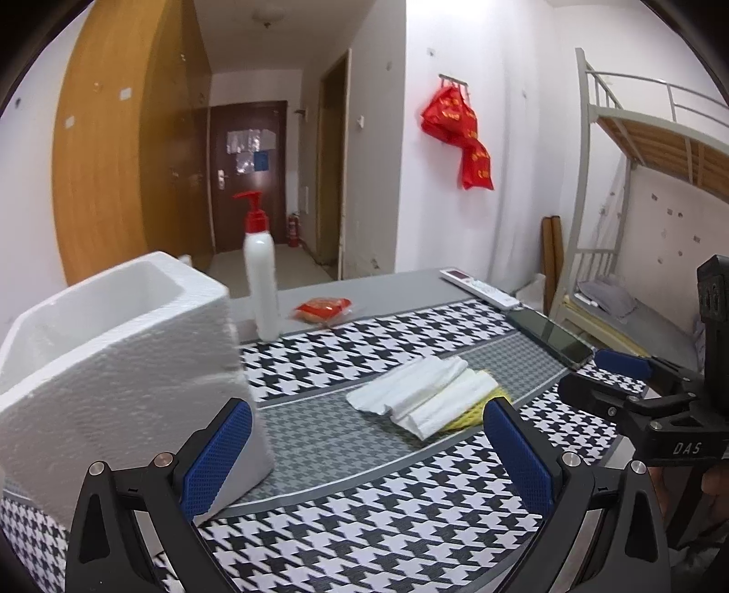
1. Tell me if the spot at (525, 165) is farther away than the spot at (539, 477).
yes
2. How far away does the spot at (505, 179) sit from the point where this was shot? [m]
1.52 m
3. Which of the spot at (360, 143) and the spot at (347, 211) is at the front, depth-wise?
the spot at (360, 143)
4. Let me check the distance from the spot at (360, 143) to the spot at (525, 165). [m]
1.16 m
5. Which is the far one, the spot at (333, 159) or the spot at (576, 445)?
the spot at (333, 159)
